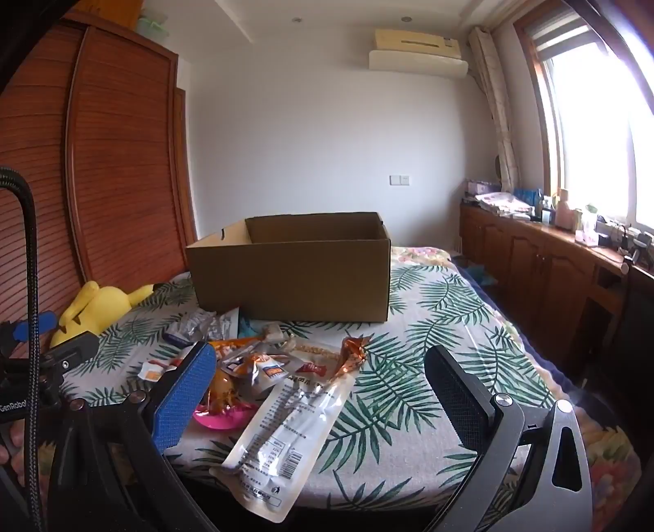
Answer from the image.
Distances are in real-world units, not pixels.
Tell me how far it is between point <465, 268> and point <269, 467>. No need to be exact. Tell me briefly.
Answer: Somewhere around 2.0 metres.
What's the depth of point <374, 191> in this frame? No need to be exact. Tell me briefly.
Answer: 2.0 metres or so.
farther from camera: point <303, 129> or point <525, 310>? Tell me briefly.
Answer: It's point <303, 129>.
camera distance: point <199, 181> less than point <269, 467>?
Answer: No
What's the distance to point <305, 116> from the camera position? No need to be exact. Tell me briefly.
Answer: Maybe 1.8 metres.
